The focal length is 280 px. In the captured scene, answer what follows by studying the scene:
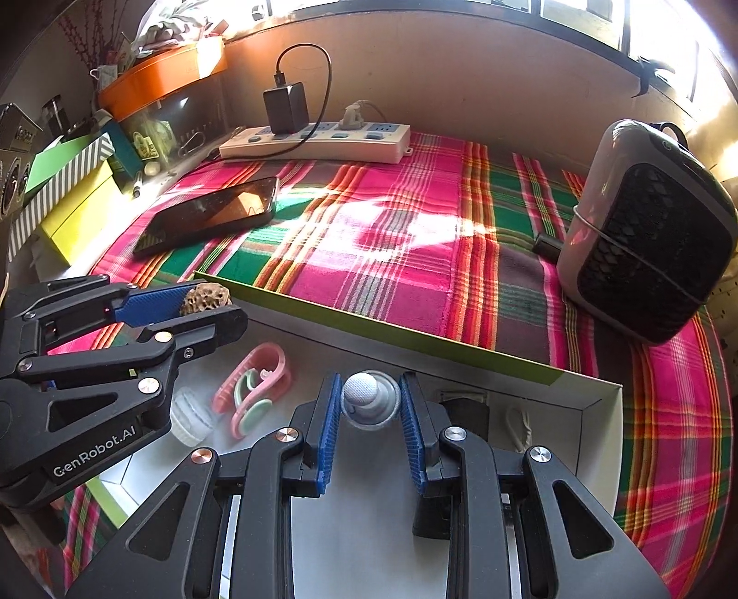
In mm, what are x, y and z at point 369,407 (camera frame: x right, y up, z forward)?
(1, -36, 100)

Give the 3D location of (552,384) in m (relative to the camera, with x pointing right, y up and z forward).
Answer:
(0.086, -0.035, 0.108)

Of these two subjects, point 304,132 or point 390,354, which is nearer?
point 390,354

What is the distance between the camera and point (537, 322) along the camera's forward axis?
6.13 inches

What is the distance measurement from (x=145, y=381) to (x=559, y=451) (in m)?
0.179

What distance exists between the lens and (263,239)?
21.2cm

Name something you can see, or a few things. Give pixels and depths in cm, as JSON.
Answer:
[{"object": "smooth grey-white round knob", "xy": [369, 399], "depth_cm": 9.8}]

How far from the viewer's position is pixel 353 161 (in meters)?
0.287

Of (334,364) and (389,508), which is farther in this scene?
(334,364)

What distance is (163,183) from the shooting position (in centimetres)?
33.9

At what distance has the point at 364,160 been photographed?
28.1 cm

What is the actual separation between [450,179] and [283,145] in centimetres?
19.9

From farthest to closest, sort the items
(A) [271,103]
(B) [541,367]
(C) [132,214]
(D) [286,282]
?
(C) [132,214] > (A) [271,103] > (D) [286,282] > (B) [541,367]

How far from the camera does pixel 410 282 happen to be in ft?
0.582

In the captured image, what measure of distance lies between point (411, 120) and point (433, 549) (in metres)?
0.477

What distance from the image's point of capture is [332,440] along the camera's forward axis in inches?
3.57

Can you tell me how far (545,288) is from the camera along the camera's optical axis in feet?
0.560

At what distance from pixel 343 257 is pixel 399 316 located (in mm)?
61
